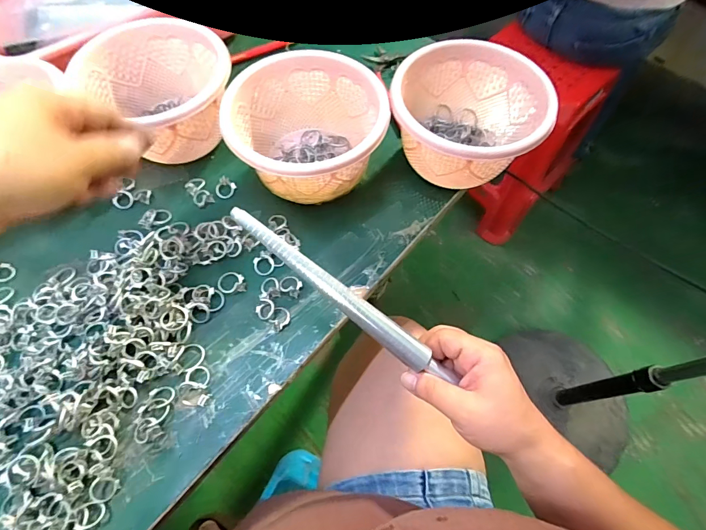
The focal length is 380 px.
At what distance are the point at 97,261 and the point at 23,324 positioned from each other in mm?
78

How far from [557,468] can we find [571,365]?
877 mm

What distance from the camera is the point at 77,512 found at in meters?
0.27

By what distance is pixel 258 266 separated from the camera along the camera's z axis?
361mm

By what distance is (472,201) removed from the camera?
1.10 meters

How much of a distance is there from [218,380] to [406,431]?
0.23 m

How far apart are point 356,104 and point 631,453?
112.2 centimetres

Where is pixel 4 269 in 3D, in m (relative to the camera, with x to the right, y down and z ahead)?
(-0.334, 0.004, 0.361)

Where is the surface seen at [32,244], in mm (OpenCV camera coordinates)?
(-322, -21, 378)

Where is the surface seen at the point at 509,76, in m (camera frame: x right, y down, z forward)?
(0.159, -0.190, 0.381)

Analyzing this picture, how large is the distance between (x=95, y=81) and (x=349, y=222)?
295 millimetres

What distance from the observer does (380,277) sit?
14.28 inches

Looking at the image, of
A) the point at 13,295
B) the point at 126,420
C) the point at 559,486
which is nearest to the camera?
the point at 559,486

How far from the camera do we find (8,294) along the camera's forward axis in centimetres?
35.2

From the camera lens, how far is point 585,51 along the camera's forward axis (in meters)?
0.81

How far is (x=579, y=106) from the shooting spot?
2.761 feet

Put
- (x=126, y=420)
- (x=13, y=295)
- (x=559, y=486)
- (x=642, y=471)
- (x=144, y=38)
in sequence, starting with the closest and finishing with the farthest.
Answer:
(x=559, y=486)
(x=126, y=420)
(x=13, y=295)
(x=144, y=38)
(x=642, y=471)

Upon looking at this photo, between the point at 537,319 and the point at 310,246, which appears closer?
the point at 310,246

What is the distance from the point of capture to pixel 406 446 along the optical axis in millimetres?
423

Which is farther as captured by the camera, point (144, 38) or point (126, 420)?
point (144, 38)

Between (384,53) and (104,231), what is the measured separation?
0.40 metres

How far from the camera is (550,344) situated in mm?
1039

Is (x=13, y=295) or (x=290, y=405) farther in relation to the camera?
(x=290, y=405)
